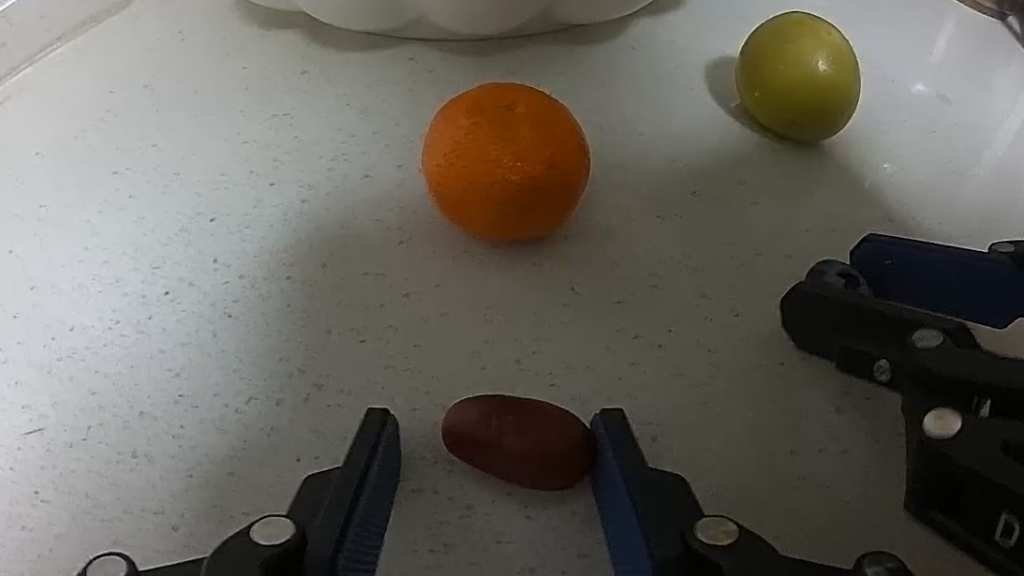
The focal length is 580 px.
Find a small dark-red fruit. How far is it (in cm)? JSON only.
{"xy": [516, 453], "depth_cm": 11.4}
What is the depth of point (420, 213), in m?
0.17
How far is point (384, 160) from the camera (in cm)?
18.3
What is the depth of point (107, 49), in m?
0.24
